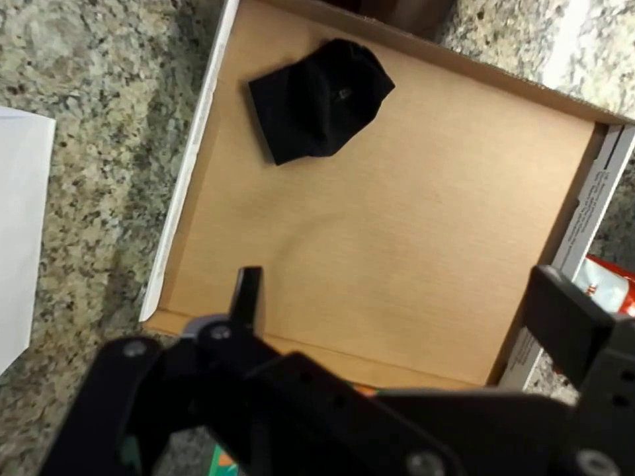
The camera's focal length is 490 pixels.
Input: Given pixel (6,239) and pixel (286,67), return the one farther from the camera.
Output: Pixel (286,67).
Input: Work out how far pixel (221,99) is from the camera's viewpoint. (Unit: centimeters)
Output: Approximately 44.9 cm.
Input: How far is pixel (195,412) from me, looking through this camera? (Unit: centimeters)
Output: Approximately 11.5 cm.
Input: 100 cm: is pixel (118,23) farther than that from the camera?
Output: Nope.
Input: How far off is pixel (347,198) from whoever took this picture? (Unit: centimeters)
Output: Approximately 48.6 cm.
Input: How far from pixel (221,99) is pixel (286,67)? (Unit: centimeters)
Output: Approximately 6.6 cm.
